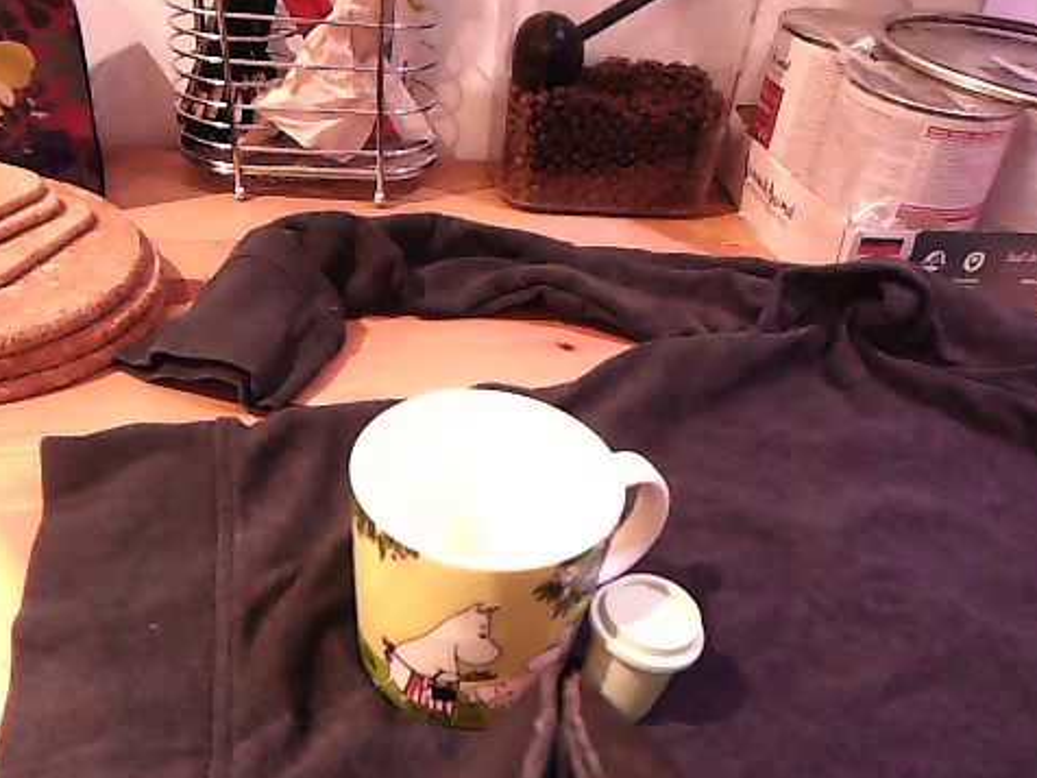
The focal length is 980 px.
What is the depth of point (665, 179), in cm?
65.3
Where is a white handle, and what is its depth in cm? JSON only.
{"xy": [639, 530], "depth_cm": 34.8}
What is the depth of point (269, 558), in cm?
35.0
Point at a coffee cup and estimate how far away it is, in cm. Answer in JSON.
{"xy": [547, 535], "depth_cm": 29.1}
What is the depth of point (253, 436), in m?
0.387
